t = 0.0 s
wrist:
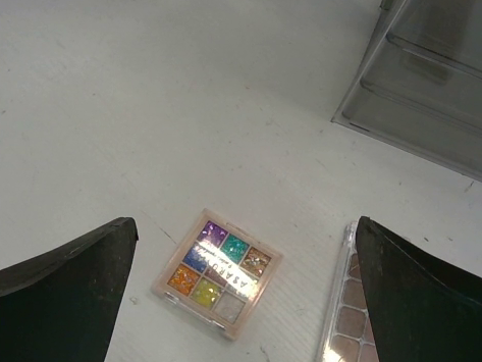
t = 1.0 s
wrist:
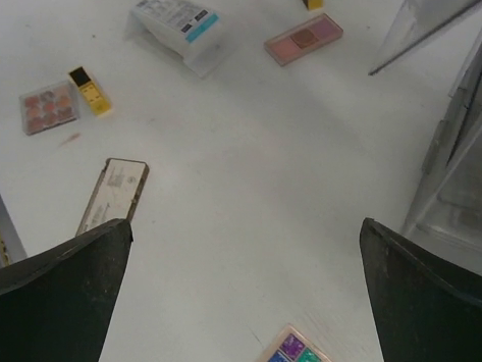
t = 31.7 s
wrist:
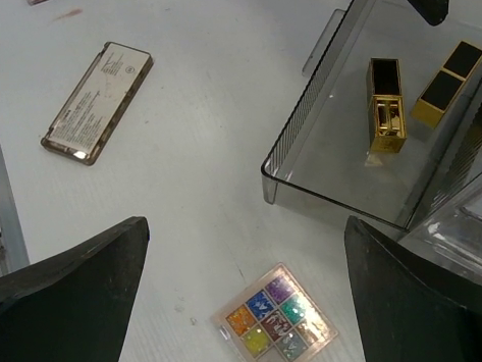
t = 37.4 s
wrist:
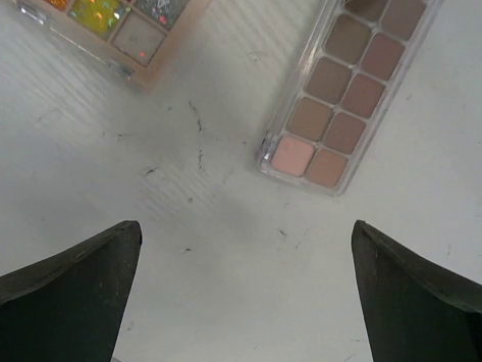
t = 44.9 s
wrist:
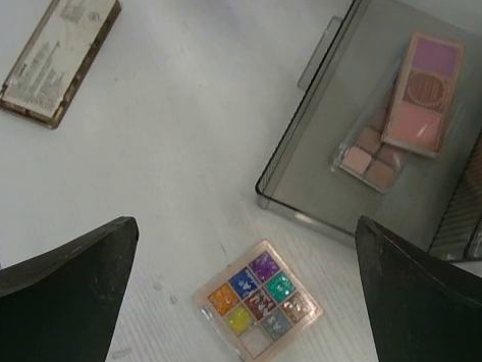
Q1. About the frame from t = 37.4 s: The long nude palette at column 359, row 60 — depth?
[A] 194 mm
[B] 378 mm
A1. [A] 194 mm

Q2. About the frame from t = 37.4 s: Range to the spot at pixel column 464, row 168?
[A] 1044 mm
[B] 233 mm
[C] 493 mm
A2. [B] 233 mm

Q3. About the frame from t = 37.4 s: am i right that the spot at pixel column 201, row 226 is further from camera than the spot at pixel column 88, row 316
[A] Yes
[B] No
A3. [A] Yes

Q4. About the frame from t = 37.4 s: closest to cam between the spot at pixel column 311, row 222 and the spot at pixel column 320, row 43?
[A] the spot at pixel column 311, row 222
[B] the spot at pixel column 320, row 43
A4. [B] the spot at pixel column 320, row 43

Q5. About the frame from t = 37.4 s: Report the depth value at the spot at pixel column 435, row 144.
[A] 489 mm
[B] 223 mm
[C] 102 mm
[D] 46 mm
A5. [B] 223 mm

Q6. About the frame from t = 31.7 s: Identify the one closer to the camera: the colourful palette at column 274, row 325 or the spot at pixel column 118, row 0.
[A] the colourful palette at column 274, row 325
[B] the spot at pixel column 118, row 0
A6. [A] the colourful palette at column 274, row 325

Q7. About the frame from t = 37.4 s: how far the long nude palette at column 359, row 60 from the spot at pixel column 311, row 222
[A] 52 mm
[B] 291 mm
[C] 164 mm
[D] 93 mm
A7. [D] 93 mm

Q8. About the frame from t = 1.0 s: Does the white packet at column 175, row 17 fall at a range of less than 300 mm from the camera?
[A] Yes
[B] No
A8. [B] No

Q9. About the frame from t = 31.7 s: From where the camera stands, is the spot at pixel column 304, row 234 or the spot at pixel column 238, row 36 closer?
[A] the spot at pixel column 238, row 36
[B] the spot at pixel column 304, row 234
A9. [B] the spot at pixel column 304, row 234

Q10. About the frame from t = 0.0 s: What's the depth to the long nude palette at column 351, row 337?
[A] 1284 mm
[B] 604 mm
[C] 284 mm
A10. [C] 284 mm

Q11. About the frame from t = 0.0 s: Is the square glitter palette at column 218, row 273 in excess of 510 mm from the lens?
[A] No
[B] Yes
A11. [A] No

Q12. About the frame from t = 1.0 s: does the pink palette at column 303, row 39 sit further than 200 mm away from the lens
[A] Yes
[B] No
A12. [A] Yes

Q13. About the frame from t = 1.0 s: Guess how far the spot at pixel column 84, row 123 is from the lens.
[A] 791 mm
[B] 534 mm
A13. [B] 534 mm

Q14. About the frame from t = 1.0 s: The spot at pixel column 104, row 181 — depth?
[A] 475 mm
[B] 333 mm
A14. [A] 475 mm

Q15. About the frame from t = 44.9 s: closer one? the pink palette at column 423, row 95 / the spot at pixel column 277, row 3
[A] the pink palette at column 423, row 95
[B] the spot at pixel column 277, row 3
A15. [A] the pink palette at column 423, row 95

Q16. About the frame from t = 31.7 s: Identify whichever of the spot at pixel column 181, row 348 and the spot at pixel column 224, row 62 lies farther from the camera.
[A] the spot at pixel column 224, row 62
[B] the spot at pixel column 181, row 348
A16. [A] the spot at pixel column 224, row 62

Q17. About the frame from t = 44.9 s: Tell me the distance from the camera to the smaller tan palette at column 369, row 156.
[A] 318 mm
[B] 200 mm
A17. [A] 318 mm

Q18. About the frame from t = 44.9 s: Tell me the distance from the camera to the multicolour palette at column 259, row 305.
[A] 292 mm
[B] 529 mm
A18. [A] 292 mm

